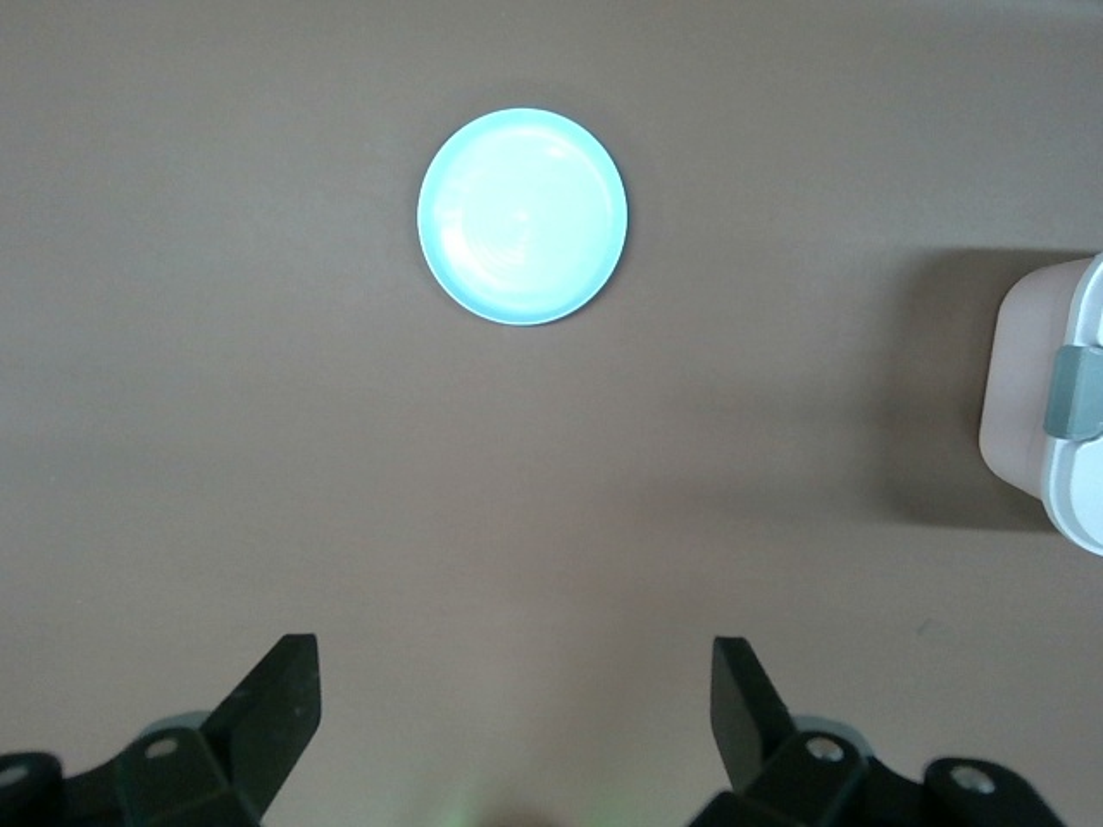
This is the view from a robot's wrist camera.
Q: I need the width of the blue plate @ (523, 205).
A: Looks like 18.5 cm.
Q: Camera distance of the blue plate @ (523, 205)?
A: Maybe 59.6 cm.
